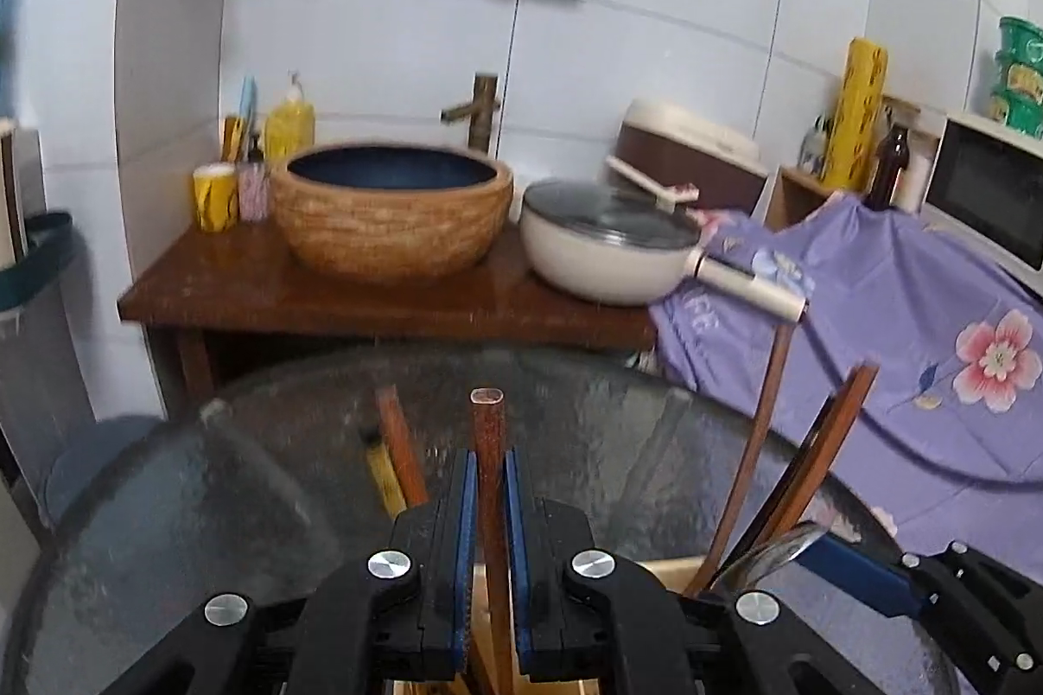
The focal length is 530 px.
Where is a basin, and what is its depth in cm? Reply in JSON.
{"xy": [357, 210], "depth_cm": 64.8}
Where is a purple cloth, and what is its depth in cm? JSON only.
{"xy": [905, 311], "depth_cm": 70.9}
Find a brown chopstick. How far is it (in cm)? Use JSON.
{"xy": [760, 424], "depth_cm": 20.1}
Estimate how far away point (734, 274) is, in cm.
71.2
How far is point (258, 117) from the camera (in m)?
0.946
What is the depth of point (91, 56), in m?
0.503
